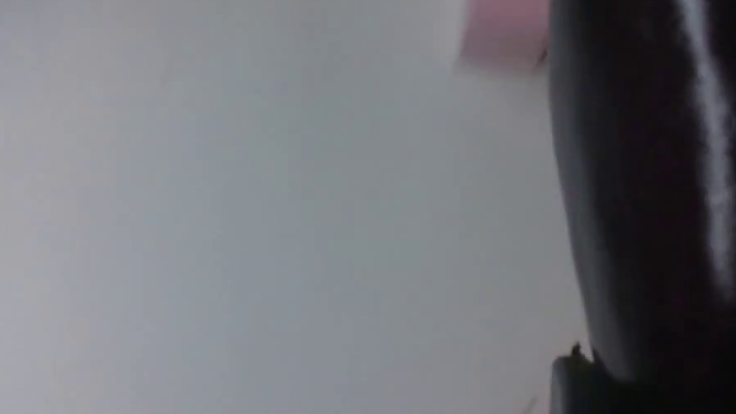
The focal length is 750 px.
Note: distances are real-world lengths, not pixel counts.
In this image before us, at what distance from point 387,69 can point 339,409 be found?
5.85 inches

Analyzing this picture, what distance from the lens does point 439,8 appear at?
0.342 m

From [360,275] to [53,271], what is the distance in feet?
0.404

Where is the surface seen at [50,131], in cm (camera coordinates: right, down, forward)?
(-13.2, -3.1, 32.6)

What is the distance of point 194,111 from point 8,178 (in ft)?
0.259

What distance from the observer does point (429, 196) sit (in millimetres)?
324

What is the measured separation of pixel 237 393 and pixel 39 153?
130 mm

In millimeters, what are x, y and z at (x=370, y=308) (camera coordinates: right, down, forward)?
(1, 42, 312)

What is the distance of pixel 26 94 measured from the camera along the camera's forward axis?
0.330 m

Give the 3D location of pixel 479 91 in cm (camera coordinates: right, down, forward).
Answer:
(5.0, -5.2, 33.4)

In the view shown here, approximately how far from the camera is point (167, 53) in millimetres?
335

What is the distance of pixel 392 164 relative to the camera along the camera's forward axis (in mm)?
327

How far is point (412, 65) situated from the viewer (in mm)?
336

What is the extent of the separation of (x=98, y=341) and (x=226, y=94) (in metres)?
0.115

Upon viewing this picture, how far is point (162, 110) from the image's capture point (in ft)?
1.082

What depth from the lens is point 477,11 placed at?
11.83 inches

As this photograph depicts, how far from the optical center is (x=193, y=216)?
0.319 metres

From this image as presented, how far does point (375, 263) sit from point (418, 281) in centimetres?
2.0
